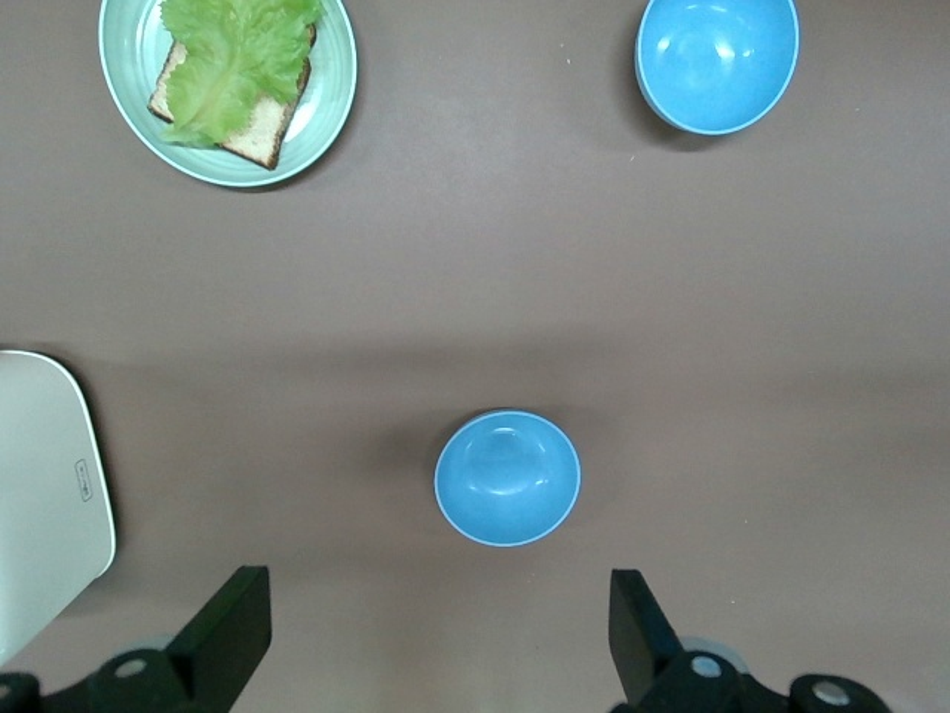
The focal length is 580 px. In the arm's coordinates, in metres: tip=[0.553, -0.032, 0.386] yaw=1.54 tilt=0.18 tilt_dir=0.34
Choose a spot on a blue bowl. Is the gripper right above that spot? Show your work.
Blue bowl: pixel (509, 467)
Where the gripper would land: (441, 325)
Offset right in the picture ≈ 0.061 m
Offset up in the picture ≈ -0.142 m
Picture right, in the arm's axes = (cos(yaw), sin(yaw)) = (cos(1.54), sin(1.54)) = (0.031, 1.000)
Picture up, in the arm's axes = (-sin(yaw), cos(yaw)) = (-1.000, 0.031)
Move = offset right × picture right + offset up × picture up = 0.061 × (0.031, 1.000) + (-0.142) × (-1.000, 0.031) = (0.144, 0.057) m
Target = tip + move = (0.553, -0.032) + (0.144, 0.057) = (0.697, 0.025) m
Length of the move = √(0.144² + 0.057²) = 0.155 m
Lined up (within 0.02 m)? 0.155 ≥ 0.02, so no
